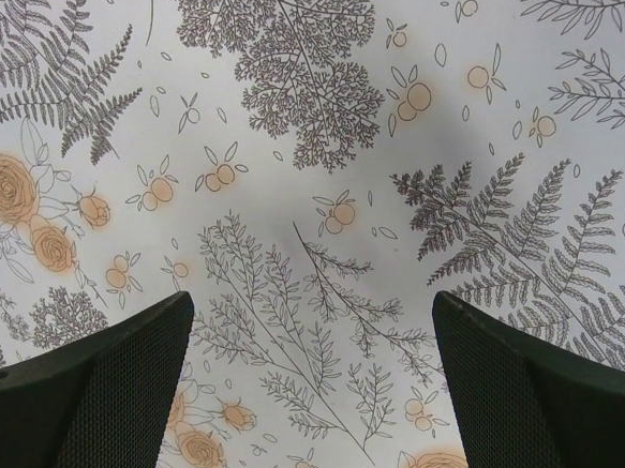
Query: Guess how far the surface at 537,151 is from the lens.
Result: About 0.172 m.
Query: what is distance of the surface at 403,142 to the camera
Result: About 0.184 m.
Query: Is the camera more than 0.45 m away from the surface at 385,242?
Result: No.
